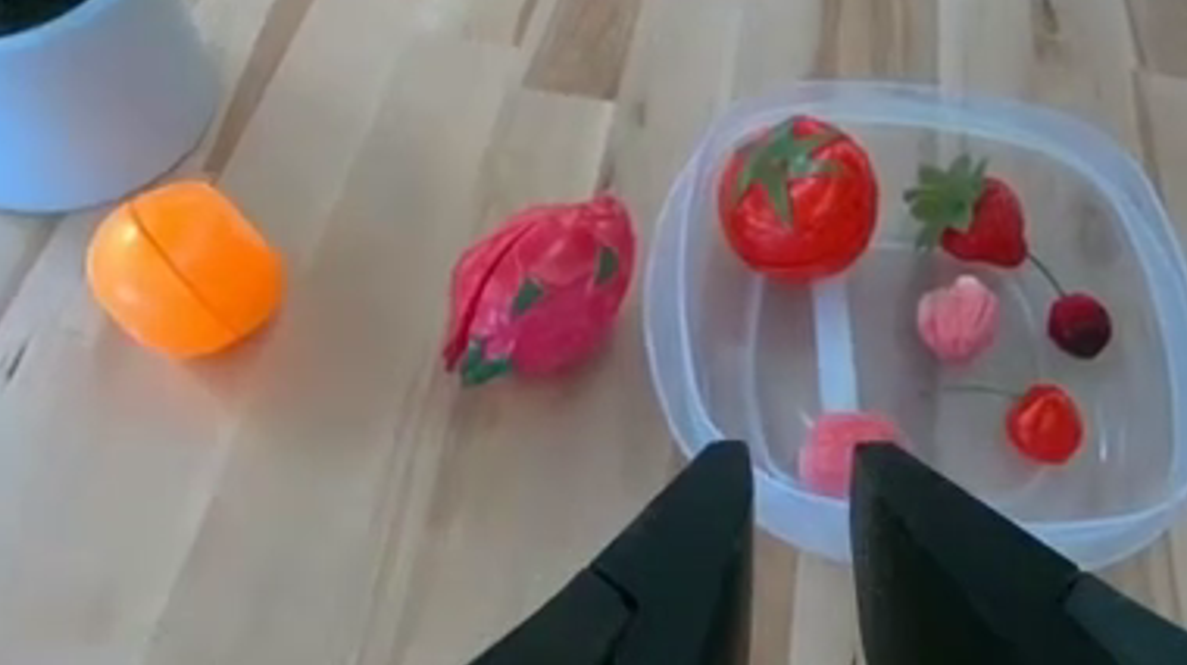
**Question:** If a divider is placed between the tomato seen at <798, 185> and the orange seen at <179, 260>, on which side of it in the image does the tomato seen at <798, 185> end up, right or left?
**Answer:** right

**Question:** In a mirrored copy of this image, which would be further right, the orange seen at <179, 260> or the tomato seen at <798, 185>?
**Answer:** the orange

